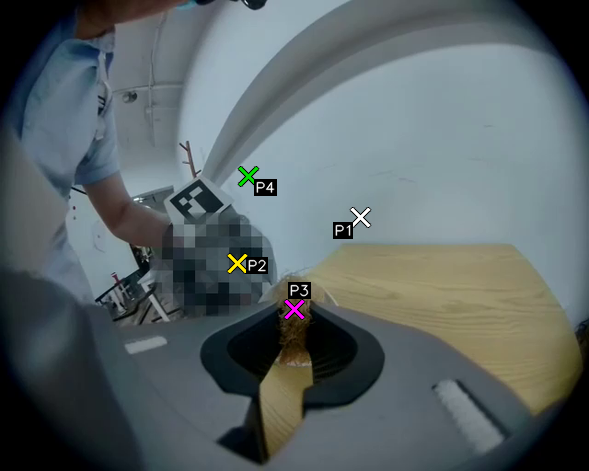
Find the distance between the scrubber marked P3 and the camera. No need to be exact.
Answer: 89 millimeters
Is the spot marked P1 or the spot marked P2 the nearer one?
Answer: the spot marked P2
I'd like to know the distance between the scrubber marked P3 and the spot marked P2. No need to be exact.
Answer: 127 millimeters
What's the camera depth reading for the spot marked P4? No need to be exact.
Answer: 843 millimeters
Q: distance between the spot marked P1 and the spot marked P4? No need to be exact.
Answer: 721 millimeters
